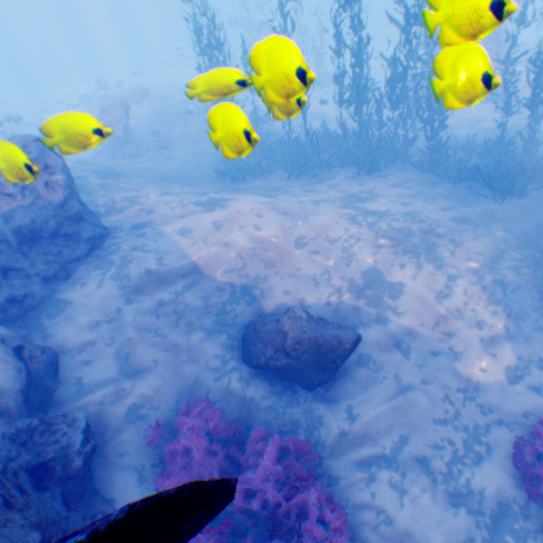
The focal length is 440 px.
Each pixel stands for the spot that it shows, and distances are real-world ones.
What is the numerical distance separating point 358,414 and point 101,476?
15.4ft

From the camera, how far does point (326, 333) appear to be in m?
8.00

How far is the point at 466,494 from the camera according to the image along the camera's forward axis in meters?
7.49

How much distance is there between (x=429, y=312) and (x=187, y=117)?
1801 cm

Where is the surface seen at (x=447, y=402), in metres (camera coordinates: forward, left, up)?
(8.61, -3.49, -2.56)

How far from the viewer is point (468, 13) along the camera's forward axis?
2.93 meters

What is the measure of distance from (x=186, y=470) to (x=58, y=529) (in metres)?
2.12

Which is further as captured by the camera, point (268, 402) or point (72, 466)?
point (268, 402)

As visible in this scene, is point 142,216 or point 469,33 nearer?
point 469,33

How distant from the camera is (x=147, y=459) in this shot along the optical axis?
8.09 metres

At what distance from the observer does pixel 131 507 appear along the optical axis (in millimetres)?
1383

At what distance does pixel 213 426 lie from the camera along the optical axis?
8317 millimetres

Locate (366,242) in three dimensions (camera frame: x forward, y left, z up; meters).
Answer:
(11.31, -2.50, 0.77)

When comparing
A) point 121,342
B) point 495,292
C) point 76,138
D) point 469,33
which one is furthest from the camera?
point 495,292

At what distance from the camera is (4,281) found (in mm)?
9853

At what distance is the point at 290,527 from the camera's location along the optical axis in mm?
7431

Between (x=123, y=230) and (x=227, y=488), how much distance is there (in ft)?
35.7

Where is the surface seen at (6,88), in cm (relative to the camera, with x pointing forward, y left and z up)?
(7714, 4544, 3166)

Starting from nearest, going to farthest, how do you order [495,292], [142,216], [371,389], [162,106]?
[371,389] → [495,292] → [142,216] → [162,106]

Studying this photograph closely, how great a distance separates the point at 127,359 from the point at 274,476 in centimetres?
380

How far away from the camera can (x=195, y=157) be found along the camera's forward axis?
19910 mm

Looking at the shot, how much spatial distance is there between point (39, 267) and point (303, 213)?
6536mm

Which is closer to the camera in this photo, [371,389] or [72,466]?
[72,466]
